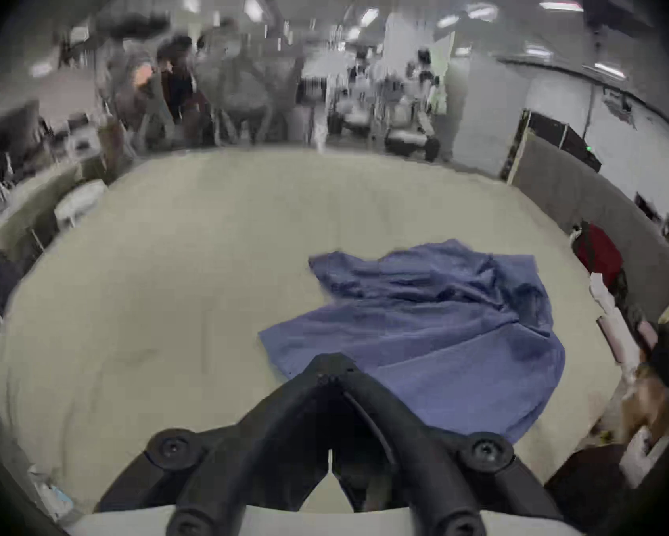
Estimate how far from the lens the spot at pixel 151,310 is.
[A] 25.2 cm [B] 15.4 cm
[A]
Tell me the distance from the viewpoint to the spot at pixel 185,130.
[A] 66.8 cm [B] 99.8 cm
[B]
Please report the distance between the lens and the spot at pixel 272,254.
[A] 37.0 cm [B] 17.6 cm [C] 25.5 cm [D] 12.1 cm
[A]
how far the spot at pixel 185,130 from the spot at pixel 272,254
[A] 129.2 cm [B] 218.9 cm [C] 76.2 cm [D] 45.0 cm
[A]
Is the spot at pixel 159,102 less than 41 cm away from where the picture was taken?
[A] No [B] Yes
[A]
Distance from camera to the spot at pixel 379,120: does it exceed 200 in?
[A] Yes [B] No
[B]
